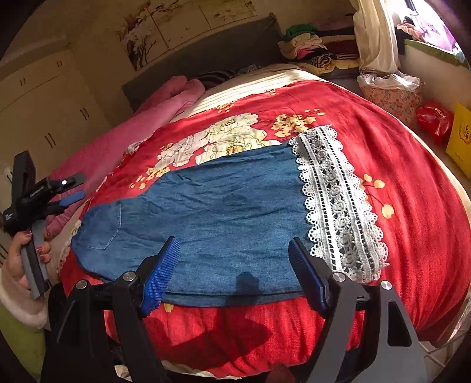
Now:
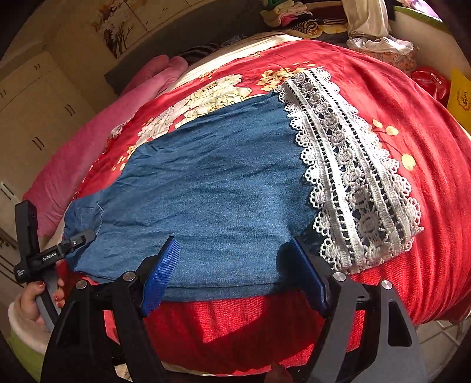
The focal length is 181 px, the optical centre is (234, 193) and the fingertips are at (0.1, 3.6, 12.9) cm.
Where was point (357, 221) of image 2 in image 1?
[342, 255]
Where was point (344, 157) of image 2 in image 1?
[337, 207]
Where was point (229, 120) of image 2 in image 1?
[249, 163]
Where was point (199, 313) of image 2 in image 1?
[212, 317]
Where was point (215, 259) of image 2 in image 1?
[228, 274]
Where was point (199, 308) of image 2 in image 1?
[214, 313]
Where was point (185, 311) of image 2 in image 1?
[202, 315]
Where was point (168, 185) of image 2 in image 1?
[196, 214]
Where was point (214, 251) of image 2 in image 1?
[228, 268]
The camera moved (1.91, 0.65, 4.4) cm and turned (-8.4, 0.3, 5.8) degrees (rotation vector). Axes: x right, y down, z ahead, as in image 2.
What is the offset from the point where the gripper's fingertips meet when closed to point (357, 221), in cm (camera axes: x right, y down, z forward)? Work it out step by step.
Same point in image 1: (342, 255)
Lens distortion: too large to triangulate
Depth by eye ~ 9.0 cm
Right of the camera ~ 7.4 cm
Down from the camera ~ 1.6 cm
Offset = (right, down, depth) - fingertips = (7.4, 1.6, 9.0) - (0.1, 3.6, 12.9) = (7.3, -2.0, -3.9) cm
Between the fingers? no
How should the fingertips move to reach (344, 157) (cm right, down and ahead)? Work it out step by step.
Same point in image 1: (337, 207)
Lens distortion: too large to triangulate
Depth by eye ~ 11.4 cm
Right of the camera ~ 8.2 cm
Down from the camera ~ -2.7 cm
Offset = (right, down, depth) - fingertips = (8.2, -2.7, 11.4) - (0.1, 3.6, 12.9) = (8.1, -6.3, -1.5) cm
Between the fingers? no
